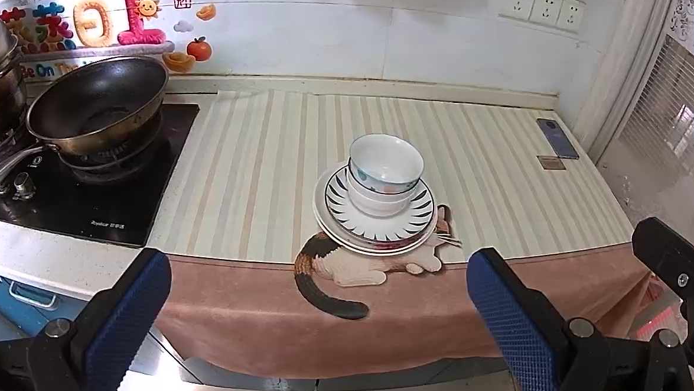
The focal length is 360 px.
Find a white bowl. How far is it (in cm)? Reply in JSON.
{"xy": [384, 164], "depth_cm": 55.2}
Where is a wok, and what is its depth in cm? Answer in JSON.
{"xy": [106, 100], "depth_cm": 67.5}
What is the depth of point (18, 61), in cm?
61.1
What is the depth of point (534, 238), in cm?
56.0
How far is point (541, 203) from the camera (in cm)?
62.6
